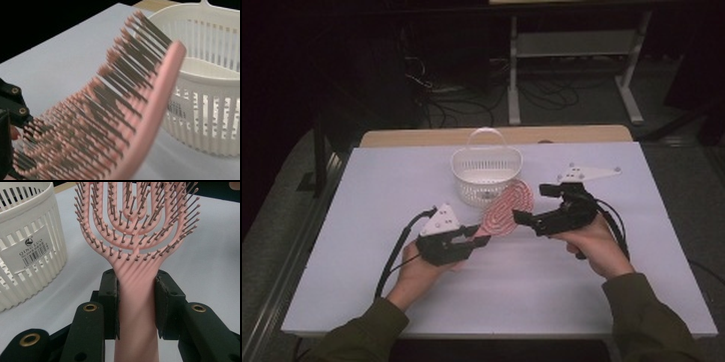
Query: Depth of the spot at pixel <194, 37> from the viewer? Answer in cm.
Result: 30.5
Query: What depth would a depth sensor at the camera report for the spot at pixel <153, 113>? Answer in cm.
Result: 8.2
Query: the spot at pixel <25, 97> or the spot at pixel <179, 93> nearer to camera
Result: spot at pixel <179, 93>
Query: Is it more than 200 cm from the camera to the spot at pixel <57, 32>? True or false?
Result: False
